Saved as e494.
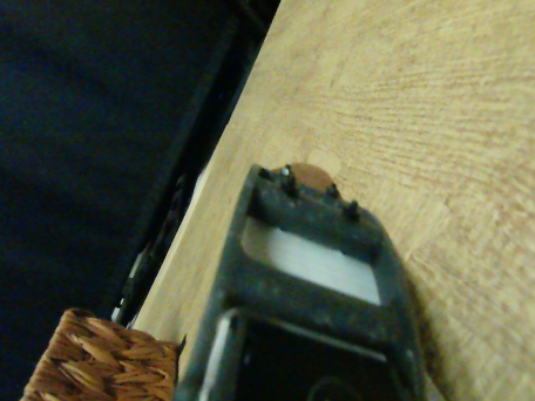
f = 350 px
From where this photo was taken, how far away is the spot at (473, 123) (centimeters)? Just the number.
9.8
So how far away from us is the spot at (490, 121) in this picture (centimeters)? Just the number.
9.3
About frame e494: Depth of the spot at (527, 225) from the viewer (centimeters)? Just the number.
7.2
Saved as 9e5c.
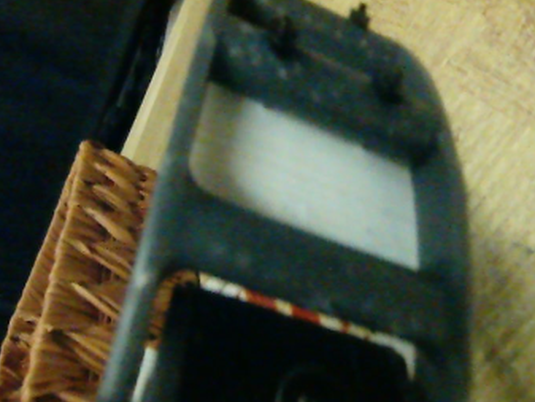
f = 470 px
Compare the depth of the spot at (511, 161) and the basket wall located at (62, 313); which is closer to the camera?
spot at (511, 161)
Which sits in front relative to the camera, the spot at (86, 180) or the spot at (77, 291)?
spot at (77, 291)
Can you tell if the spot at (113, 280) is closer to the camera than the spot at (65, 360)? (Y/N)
N
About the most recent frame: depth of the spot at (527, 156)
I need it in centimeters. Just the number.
12.2
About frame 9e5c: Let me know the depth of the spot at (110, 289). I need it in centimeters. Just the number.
23.8
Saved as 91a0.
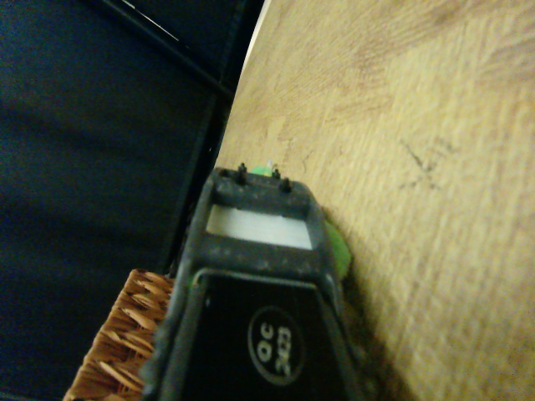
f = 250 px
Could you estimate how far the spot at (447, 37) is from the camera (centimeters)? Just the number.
6.5
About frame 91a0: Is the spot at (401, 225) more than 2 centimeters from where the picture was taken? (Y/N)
Y
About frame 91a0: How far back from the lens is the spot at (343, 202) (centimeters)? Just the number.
8.7
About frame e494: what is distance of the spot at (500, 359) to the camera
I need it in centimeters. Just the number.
6.6
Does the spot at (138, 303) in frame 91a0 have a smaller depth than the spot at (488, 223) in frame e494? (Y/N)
N
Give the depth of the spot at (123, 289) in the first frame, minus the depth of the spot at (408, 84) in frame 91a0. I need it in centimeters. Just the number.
66.4
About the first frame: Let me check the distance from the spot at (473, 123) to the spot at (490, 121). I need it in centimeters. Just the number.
0.6
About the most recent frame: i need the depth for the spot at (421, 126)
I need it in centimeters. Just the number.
6.4
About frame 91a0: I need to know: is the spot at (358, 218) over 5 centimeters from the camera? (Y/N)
Y
